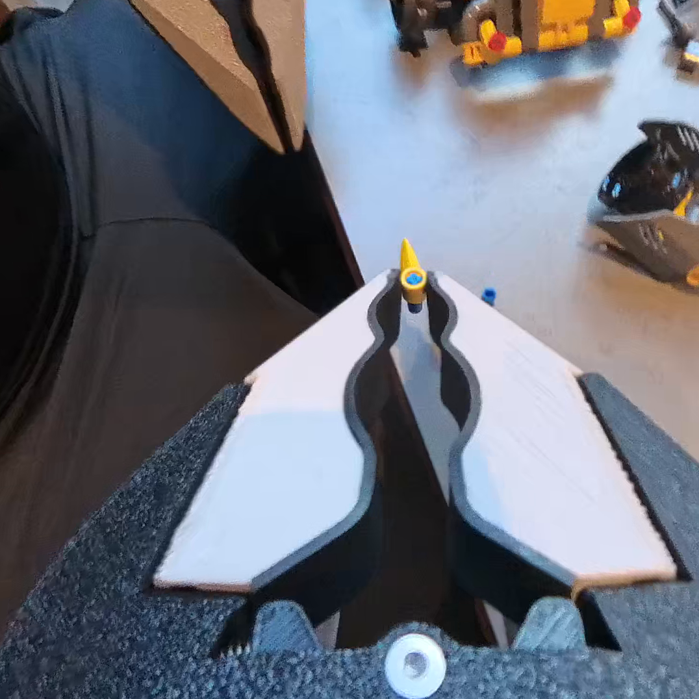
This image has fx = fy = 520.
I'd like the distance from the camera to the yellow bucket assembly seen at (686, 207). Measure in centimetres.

around 17.9 cm

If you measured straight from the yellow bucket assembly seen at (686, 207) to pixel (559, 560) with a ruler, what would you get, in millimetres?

around 174 mm

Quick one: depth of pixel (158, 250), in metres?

around 0.343 m

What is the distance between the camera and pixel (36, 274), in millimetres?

around 313 mm

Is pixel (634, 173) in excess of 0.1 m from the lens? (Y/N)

Y

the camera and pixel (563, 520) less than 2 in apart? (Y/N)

N

